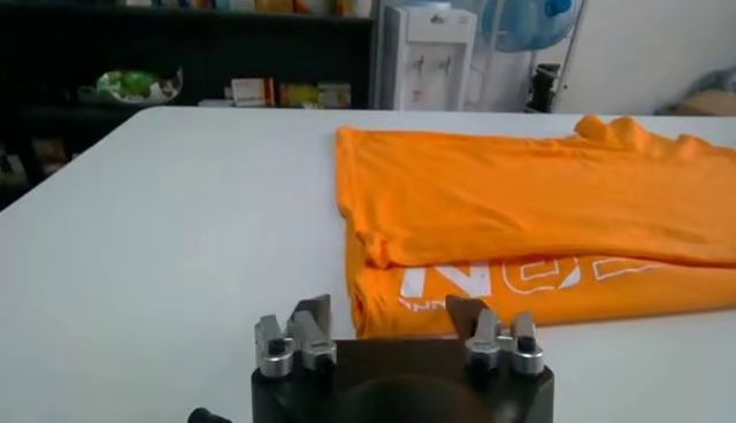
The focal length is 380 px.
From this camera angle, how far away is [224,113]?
0.541 meters

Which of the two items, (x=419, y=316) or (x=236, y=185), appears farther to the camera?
(x=236, y=185)

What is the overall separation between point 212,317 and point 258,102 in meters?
1.603

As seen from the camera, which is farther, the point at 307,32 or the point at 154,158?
the point at 307,32

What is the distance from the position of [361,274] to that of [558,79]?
1.749 metres

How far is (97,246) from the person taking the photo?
278 millimetres

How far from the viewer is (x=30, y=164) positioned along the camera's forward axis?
4.836 feet

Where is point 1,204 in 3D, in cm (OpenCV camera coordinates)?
(-158.4, -4.7, 160.4)

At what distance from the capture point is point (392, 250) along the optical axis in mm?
281

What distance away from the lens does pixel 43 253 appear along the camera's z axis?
0.878 feet

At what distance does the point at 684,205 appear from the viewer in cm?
36.8

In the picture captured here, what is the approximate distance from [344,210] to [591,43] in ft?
6.699

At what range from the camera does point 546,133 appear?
0.527 meters

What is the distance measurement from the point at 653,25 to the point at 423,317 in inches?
90.80

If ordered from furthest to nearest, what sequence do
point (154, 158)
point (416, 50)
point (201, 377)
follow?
point (416, 50) → point (154, 158) → point (201, 377)

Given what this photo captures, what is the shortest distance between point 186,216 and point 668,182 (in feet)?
1.612

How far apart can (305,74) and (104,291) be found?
1.635 meters

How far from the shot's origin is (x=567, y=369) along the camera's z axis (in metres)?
0.206

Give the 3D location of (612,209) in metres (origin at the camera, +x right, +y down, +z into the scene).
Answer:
(0.226, -0.005, 0.351)

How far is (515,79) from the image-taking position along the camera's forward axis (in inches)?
74.03

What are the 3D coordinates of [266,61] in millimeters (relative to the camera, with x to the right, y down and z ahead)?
(-468, -681, 1670)

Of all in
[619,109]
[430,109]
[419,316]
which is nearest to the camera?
[419,316]

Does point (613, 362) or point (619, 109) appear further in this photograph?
point (619, 109)
